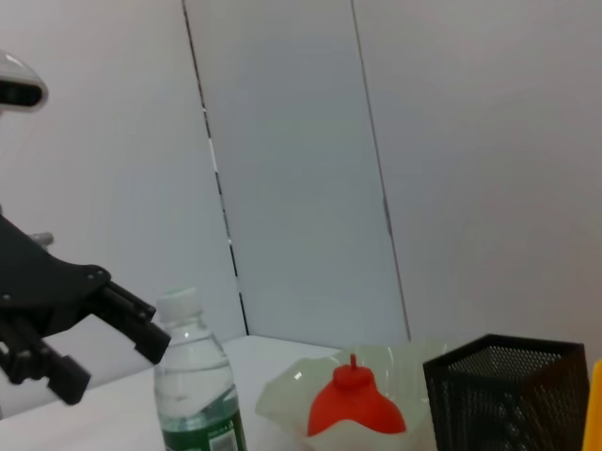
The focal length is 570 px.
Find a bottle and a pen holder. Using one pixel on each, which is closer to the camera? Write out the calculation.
Bottle: pixel (195, 389), depth ≈ 41.4 cm
Pen holder: pixel (506, 394), depth ≈ 32.0 cm
Compare the depths: 32.0 < 41.4
Answer: pen holder
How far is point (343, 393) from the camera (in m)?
0.497
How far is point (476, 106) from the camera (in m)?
0.587
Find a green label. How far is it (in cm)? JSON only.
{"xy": [224, 436], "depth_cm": 41.8}
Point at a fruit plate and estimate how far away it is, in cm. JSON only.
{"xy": [285, 401], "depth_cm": 55.1}
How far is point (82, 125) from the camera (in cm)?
89.4
